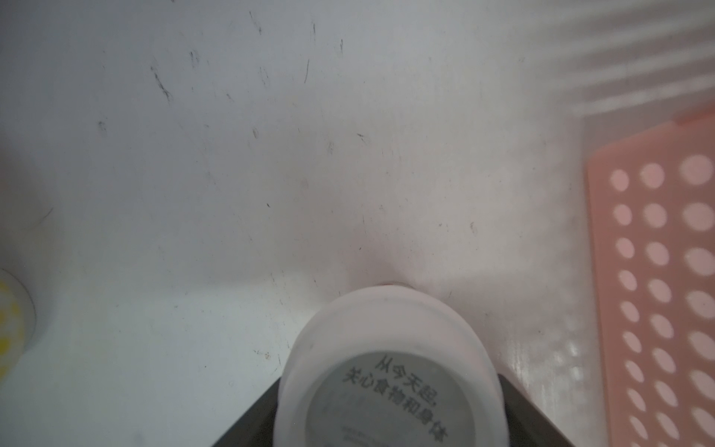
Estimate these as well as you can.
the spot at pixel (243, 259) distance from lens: 5.6 inches
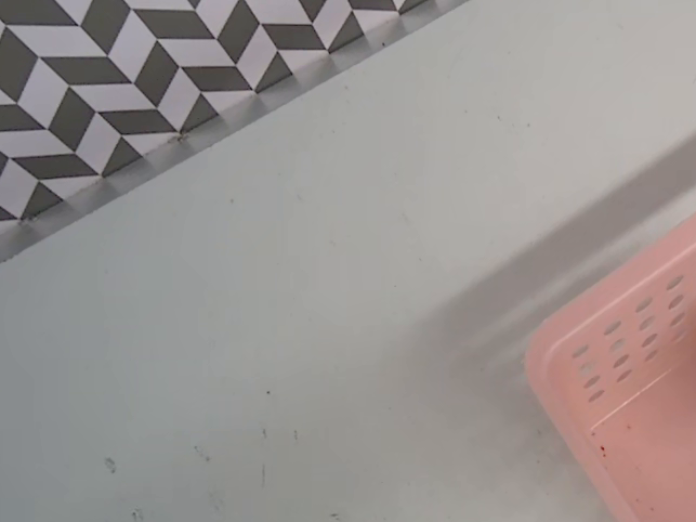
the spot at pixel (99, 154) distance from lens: 19.3 inches
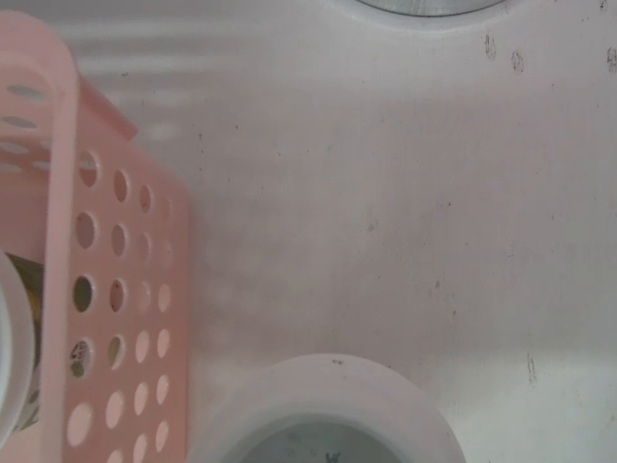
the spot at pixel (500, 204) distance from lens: 6.9 inches
